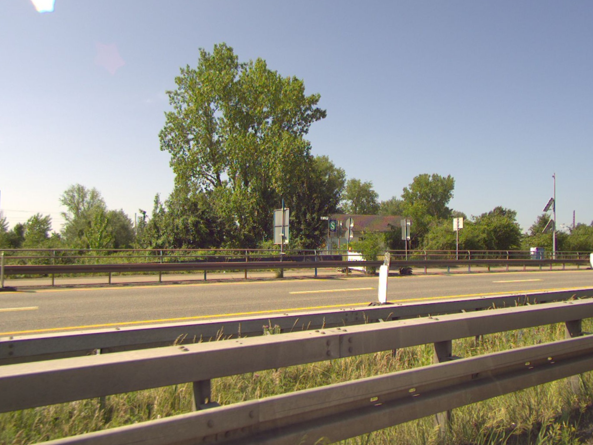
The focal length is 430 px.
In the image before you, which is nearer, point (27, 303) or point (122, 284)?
point (27, 303)

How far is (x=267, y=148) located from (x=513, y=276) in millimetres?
18341

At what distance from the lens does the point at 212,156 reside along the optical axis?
38891 mm

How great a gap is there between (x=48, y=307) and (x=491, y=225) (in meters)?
35.1

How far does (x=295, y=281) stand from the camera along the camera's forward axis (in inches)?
697

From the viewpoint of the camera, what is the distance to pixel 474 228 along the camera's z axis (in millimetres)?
36479

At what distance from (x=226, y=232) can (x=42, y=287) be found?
14849mm

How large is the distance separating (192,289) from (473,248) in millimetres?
27443

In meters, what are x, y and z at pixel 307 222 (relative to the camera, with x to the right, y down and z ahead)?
(0.70, 0.01, 29.13)

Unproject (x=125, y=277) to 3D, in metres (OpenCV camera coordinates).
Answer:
(-7.11, 2.17, 17.19)

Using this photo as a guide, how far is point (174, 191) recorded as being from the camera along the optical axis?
86.0 feet

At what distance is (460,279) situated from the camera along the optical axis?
2036 cm

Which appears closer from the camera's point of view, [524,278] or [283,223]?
[283,223]

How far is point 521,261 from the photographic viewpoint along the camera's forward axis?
31.7m

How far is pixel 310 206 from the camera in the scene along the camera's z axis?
29479 millimetres

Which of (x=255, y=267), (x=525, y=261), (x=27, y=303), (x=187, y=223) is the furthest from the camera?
(x=525, y=261)

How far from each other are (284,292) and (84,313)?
6.48 metres

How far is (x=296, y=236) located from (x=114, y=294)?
55.2ft

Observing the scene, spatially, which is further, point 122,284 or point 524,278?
point 524,278

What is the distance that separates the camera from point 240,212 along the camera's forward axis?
123ft

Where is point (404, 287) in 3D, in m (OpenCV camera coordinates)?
(4.03, 2.37, 16.45)

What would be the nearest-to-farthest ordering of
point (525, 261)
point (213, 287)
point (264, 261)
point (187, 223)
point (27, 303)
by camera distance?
point (27, 303)
point (213, 287)
point (264, 261)
point (187, 223)
point (525, 261)

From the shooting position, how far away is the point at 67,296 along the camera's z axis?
39.7ft
